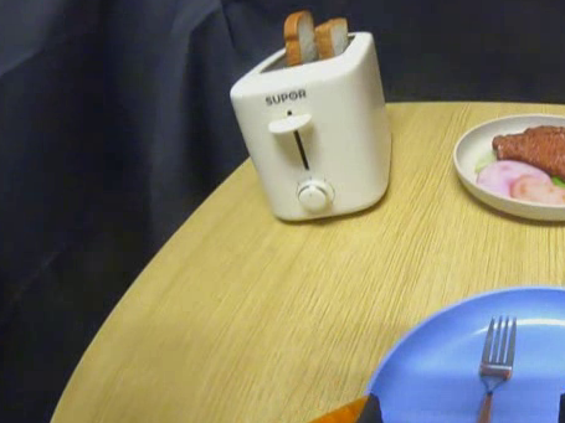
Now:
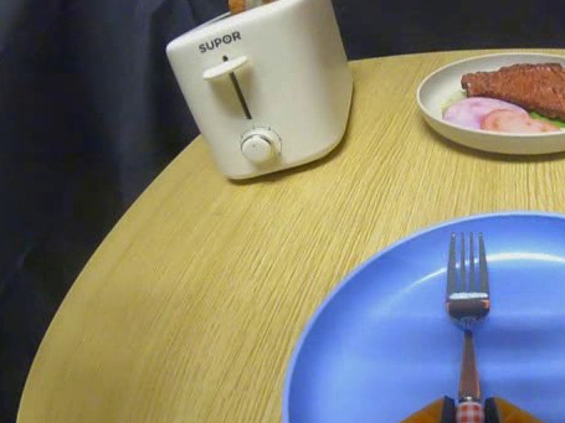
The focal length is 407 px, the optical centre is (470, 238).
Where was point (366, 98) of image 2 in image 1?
[404, 148]
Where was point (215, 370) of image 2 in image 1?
[280, 393]
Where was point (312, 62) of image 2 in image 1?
[364, 119]
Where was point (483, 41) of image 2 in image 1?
[510, 92]
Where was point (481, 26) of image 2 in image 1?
[508, 77]
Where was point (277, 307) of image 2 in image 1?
[336, 342]
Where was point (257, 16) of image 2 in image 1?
[318, 73]
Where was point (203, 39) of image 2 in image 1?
[270, 92]
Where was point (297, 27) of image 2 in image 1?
[353, 86]
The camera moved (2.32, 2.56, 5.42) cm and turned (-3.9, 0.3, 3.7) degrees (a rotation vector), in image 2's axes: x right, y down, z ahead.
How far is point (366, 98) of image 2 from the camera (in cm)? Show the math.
Match in image 1: (404, 148)
Lens distortion: too large to triangulate
Estimated depth ≈ 43.5 cm
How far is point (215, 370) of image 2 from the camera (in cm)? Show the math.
Match in image 1: (280, 393)
Lens distortion: too large to triangulate
Estimated depth ≈ 18.7 cm
